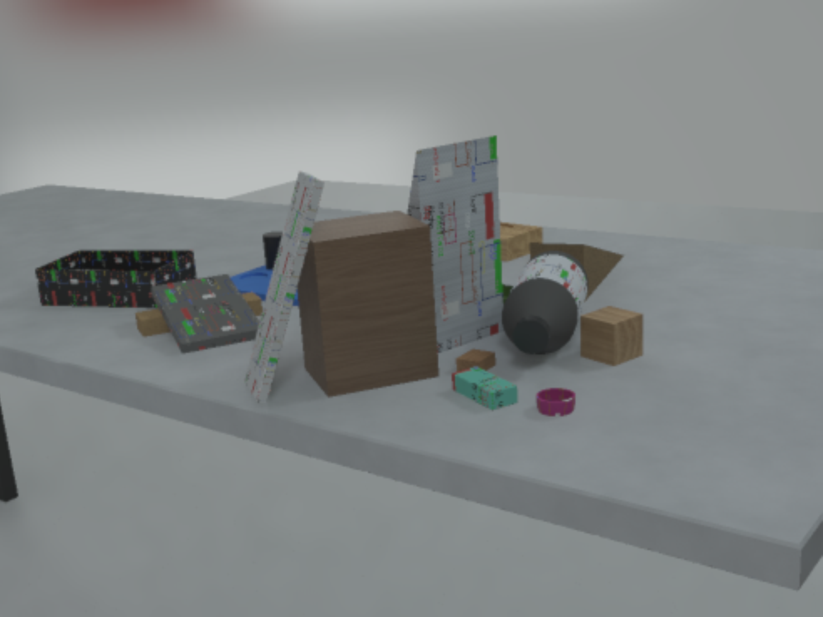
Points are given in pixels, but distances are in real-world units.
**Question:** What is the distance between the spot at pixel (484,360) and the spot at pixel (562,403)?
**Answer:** 0.119 meters

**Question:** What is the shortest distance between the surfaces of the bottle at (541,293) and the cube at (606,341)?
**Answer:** 0.004 meters

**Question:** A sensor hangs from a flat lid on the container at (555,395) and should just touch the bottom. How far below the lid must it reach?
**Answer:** 0.009 meters

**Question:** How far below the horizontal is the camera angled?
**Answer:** 17°

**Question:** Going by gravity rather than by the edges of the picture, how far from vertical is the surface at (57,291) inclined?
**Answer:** 0°

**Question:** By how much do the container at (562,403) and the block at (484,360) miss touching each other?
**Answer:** 0.086 meters

